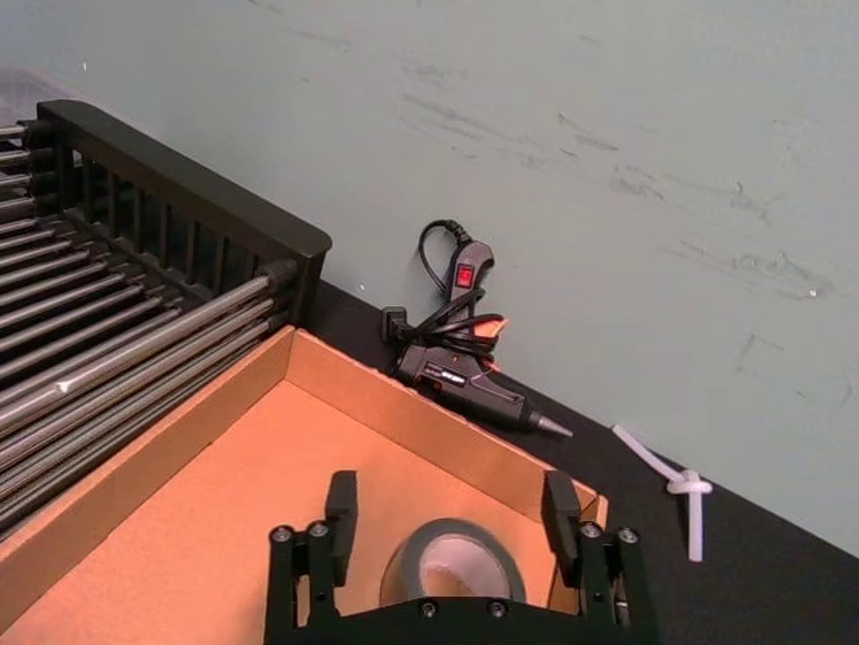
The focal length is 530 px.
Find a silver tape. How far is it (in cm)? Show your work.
Pixel: (451, 556)
Edge pixels: (390, 563), (512, 559)
Size in the image = sqrt((512 - 390)**2 + (563 - 559)**2) = 122 px
Real size ~ 5.4 cm
Distance = focal length * real size / size in the image = 530 * 5.4 / 122 = 23.5 cm
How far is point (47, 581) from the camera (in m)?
0.198
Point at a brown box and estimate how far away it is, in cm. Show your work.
Pixel: (150, 551)
Edge pixels: (36, 516), (526, 454)
Size in the image = sqrt((526 - 36)**2 + (516 - 454)**2) = 494 px
Real size ~ 21.7 cm
Distance = focal length * real size / size in the image = 530 * 21.7 / 494 = 23.3 cm
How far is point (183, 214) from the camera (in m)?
0.312
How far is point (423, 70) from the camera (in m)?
0.330
